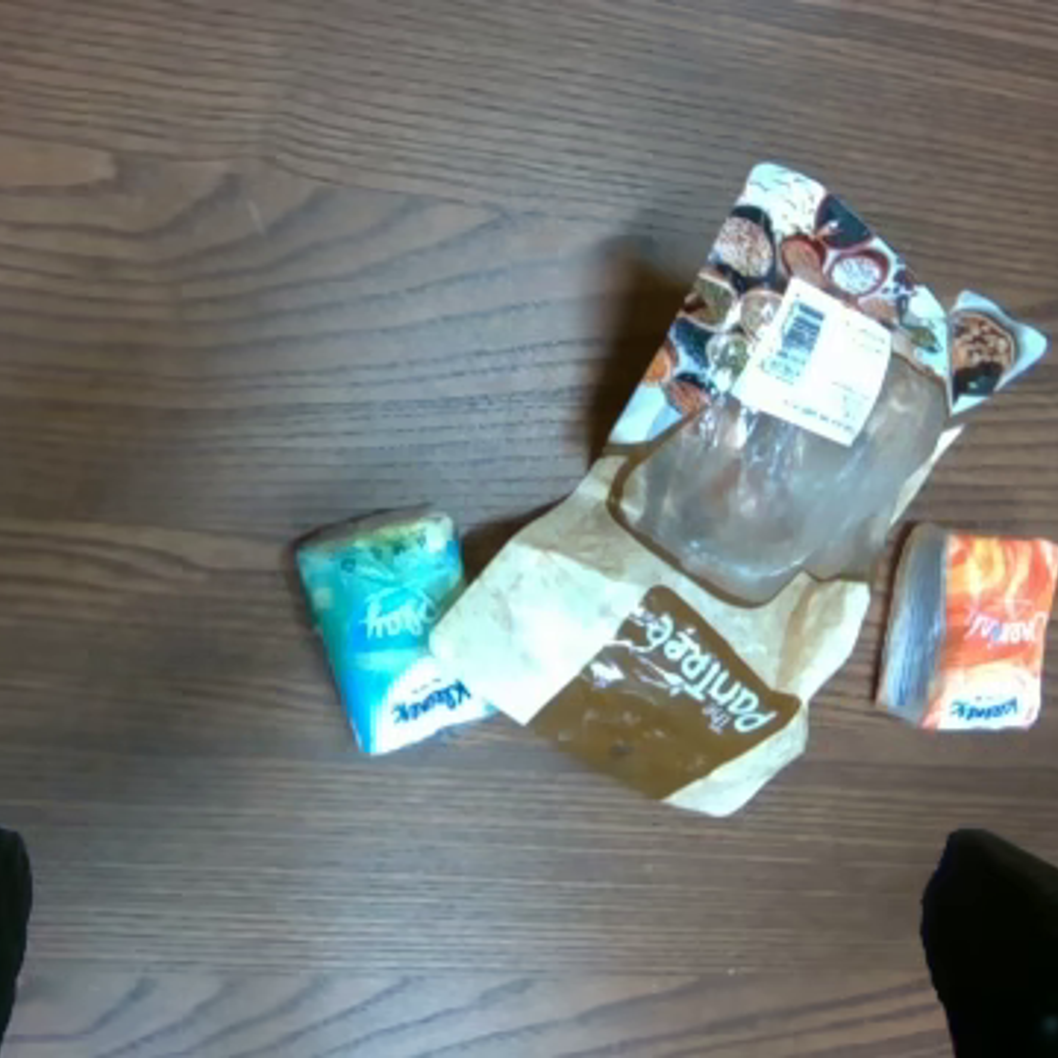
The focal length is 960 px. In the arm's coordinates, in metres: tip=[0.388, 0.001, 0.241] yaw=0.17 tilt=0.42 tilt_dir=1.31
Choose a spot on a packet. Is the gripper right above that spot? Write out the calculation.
Packet: pixel (383, 568)
Spot straight below the gripper: (339, 587)
Error right in the image ≈ 0.014 m
Error up in the image ≈ 0.006 m
Image right, in the arm's axes = (cos(yaw), sin(yaw)) = (cos(0.17), sin(0.17)) = (0.986, 0.169)
Image up, in the arm's axes = (-sin(yaw), cos(yaw)) = (-0.169, 0.986)
Move = error right · image right + error up · image up = 0.014 · (0.986, 0.169) + 0.006 · (-0.169, 0.986) = (0.013, 0.008) m
New position = tip + move = (0.388, 0.001) + (0.013, 0.008) = (0.401, 0.009) m
Distance to move = √(0.013² + 0.008²) = 0.015 m
Lined up (within 0.02 m)? 0.015 < 0.02, so yes
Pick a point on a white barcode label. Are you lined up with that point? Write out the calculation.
White barcode label: pixel (821, 351)
Spot straight below the gripper: (339, 587)
Error right in the image ≈ 0.144 m
Error up in the image ≈ 0.077 m
Image right, in the arm's axes = (cos(yaw), sin(yaw)) = (cos(0.17), sin(0.17)) = (0.986, 0.169)
Image up, in the arm's axes = (-sin(yaw), cos(yaw)) = (-0.169, 0.986)
Move = error right · image right + error up · image up = 0.144 · (0.986, 0.169) + 0.077 · (-0.169, 0.986) = (0.129, 0.100) m
New position = tip + move = (0.388, 0.001) + (0.129, 0.100) = (0.517, 0.101) m
Distance to move = √(0.129² + 0.100²) = 0.163 m
Lined up (within 0.02 m)? 0.163 ≥ 0.02, so no
